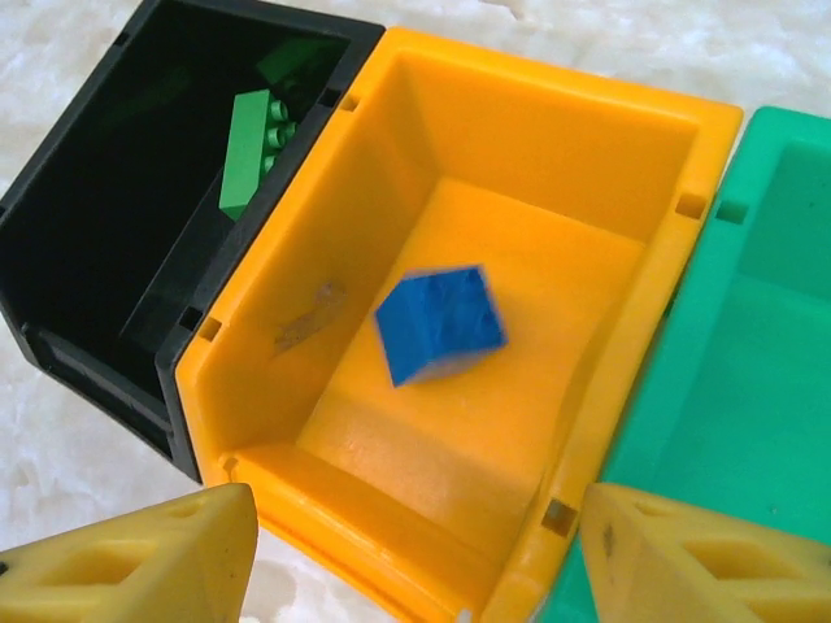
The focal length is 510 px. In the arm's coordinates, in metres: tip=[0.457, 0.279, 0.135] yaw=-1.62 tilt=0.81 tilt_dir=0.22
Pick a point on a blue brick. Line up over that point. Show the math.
Blue brick: at (439, 325)
Spot straight below the gripper: (495, 497)
Gap right in the image ~ -0.011 m
Gap up in the image ~ 0.058 m
Image right, in the arm's axes = (cos(yaw), sin(yaw)) = (cos(-1.62), sin(-1.62)) = (-0.049, -0.999)
Image up, in the arm's axes = (-sin(yaw), cos(yaw)) = (0.999, -0.049)
Move = gap right * image right + gap up * image up = -0.011 * (-0.049, -0.999) + 0.058 * (0.999, -0.049) = (0.058, 0.008) m
Target = tip + move = (0.457, 0.279) + (0.058, 0.008) = (0.515, 0.287) m
Length of the move = sqrt(0.058**2 + 0.008**2) = 0.059 m
Lined up already (within 0.02 m)? 0.059 >= 0.02, so no
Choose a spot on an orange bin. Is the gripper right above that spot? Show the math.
Orange bin: at (545, 97)
Spot straight below the gripper: (495, 497)
Gap right in the image ~ 0.031 m
Gap up in the image ~ 0.122 m
Image right, in the arm's axes = (cos(yaw), sin(yaw)) = (cos(-1.62), sin(-1.62)) = (-0.049, -0.999)
Image up, in the arm's axes = (-sin(yaw), cos(yaw)) = (0.999, -0.049)
Move = gap right * image right + gap up * image up = 0.031 * (-0.049, -0.999) + 0.122 * (0.999, -0.049) = (0.120, -0.037) m
Target = tip + move = (0.457, 0.279) + (0.120, -0.037) = (0.577, 0.242) m
Length of the move = sqrt(0.120**2 + (-0.037)**2) = 0.126 m
Lined up (within 0.02 m)? 0.126 >= 0.02, so no
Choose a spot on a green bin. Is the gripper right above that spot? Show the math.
Green bin: at (766, 325)
Spot straight below the gripper: (495, 497)
Gap right in the image ~ 0.105 m
Gap up in the image ~ 0.061 m
Image right, in the arm's axes = (cos(yaw), sin(yaw)) = (cos(-1.62), sin(-1.62)) = (-0.049, -0.999)
Image up, in the arm's axes = (-sin(yaw), cos(yaw)) = (0.999, -0.049)
Move = gap right * image right + gap up * image up = 0.105 * (-0.049, -0.999) + 0.061 * (0.999, -0.049) = (0.056, -0.108) m
Target = tip + move = (0.457, 0.279) + (0.056, -0.108) = (0.513, 0.171) m
Length of the move = sqrt(0.056**2 + (-0.108)**2) = 0.122 m
Lined up (within 0.02 m)? 0.122 >= 0.02, so no
